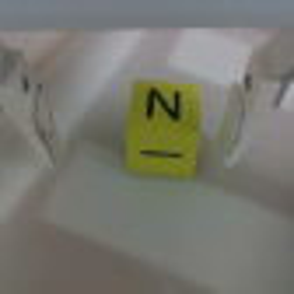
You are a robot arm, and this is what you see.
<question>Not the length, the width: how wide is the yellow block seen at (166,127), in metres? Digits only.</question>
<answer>0.031</answer>
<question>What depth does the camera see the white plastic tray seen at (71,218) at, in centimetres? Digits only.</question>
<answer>16.9</answer>
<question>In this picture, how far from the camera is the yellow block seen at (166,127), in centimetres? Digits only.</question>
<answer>16.2</answer>
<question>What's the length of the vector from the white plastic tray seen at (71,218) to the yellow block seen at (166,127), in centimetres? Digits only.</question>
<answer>6.0</answer>
